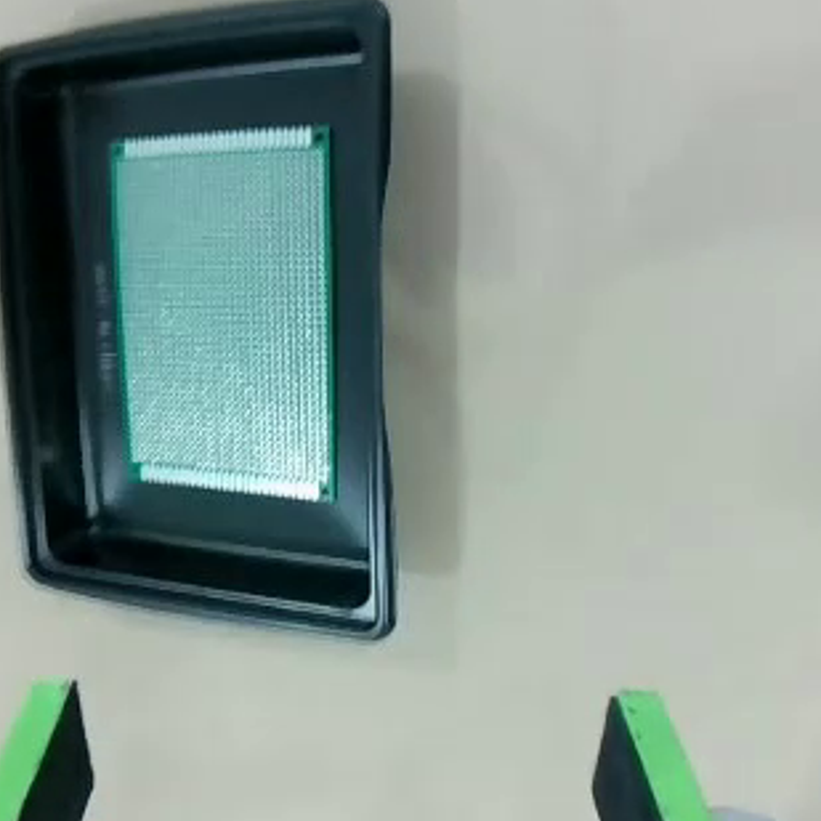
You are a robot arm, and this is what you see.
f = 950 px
(1) Turning the picture 90 degrees clockwise into portrait, which half would hold the BCB, the top or bottom? Format: JSON
Solution: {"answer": "top"}
(2) To move the BCB toward the middle of the image, do I slide it right or left? Format: JSON
Solution: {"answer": "right"}
